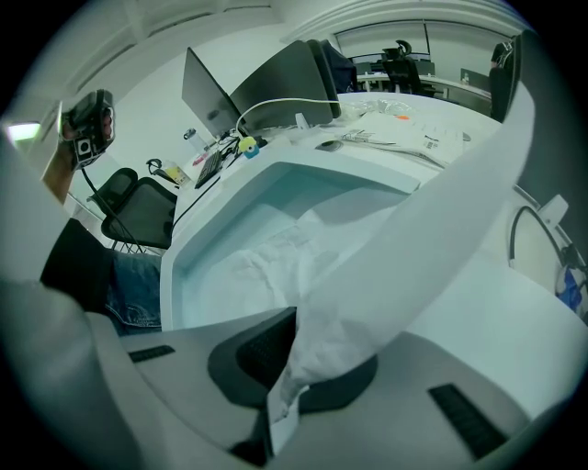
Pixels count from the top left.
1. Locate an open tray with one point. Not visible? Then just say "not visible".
[303, 188]
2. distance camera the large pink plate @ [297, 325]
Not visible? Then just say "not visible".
not visible
